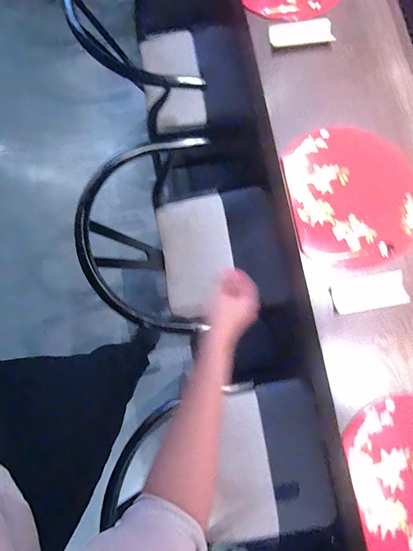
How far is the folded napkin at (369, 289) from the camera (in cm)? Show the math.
Opposite edges: (331, 300), (404, 286)
Physical size ≈ 16.6 cm
Size in pixels = √((404 − 331)² + (300 − 286)²) = 74 px
Focal length ≈ 310 px
Distance from the camera = focal length × physical size ÷ size in pixels = 310 × 16.6 ÷ 74 = 69.5 cm
